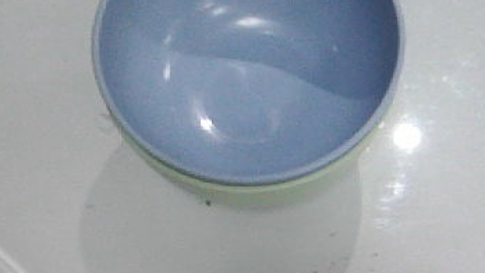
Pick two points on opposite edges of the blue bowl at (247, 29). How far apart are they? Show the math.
Actual size ~ 13.2 cm
Opposite edges: (94, 50), (399, 50)
Size in the image = 399 - 94 = 305 px
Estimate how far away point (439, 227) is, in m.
0.34
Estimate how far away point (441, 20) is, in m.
0.40
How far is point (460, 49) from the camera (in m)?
0.39
